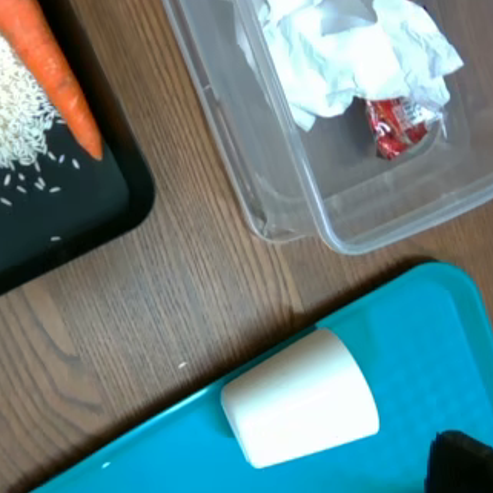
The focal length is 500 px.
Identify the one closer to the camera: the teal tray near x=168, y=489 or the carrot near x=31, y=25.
The carrot, by the look of it.
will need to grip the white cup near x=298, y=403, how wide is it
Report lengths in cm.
Looks like 9.0 cm.
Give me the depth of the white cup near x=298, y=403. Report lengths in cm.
Maybe 31.9 cm.
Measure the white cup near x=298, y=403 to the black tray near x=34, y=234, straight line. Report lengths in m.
Looks like 0.200 m.
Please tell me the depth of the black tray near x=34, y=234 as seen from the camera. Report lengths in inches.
Approximately 12.5 in.
